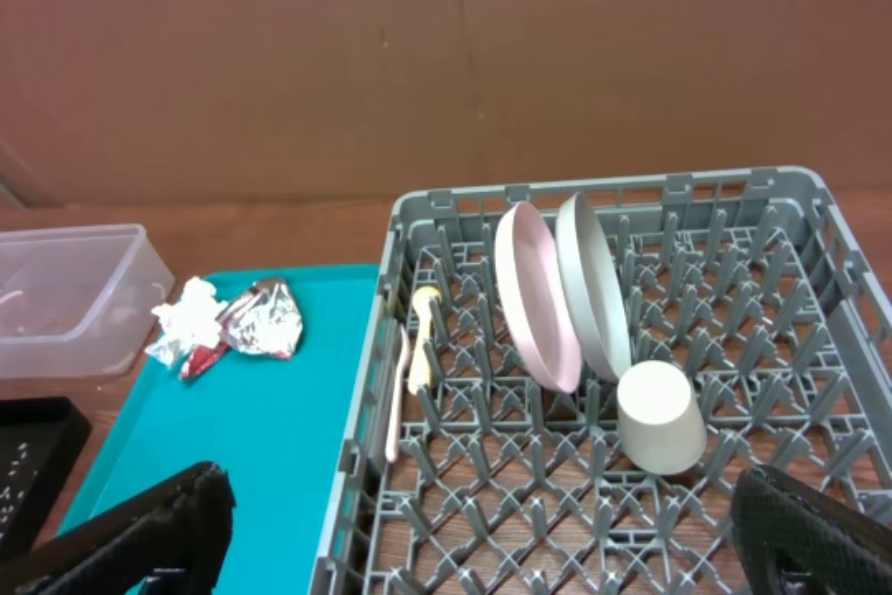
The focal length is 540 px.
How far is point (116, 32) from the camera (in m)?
0.670
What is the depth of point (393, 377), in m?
0.554
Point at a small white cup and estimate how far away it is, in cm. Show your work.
Pixel: (659, 418)
Endpoints: (617, 429), (697, 407)
Size in the image = √((697 - 617)² + (429 - 407)²) = 83 px
True size ≈ 6.6 cm
Depth = focal length · true size / size in the image = 540 · 6.6 / 83 = 42.9 cm
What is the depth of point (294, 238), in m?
0.802
